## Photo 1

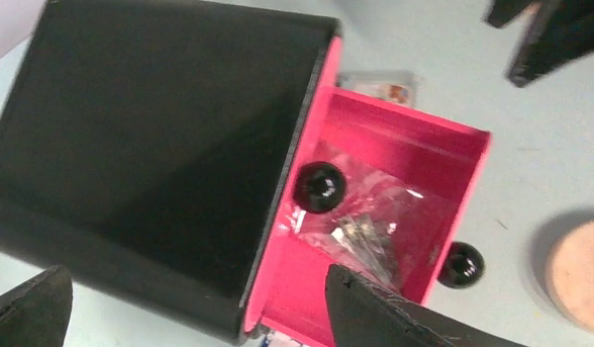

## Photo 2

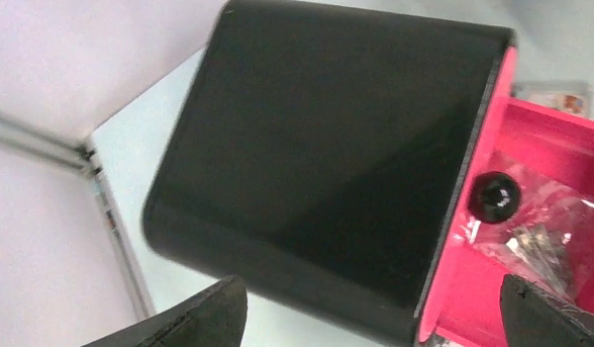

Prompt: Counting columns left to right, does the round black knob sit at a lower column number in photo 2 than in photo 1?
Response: no

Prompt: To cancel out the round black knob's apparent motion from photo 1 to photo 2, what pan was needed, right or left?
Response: right

